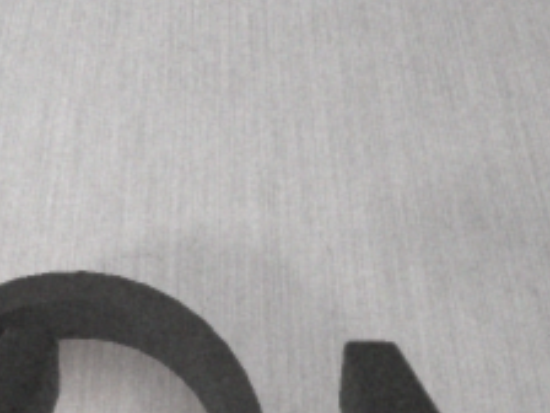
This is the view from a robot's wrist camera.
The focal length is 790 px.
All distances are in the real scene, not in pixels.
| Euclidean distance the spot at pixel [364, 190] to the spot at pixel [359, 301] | 3.7 centimeters |
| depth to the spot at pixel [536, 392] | 21.6 centimeters |
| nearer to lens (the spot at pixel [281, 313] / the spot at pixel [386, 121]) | the spot at pixel [281, 313] |
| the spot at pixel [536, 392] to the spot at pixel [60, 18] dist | 18.8 centimeters |
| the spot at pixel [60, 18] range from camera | 26.7 centimeters |
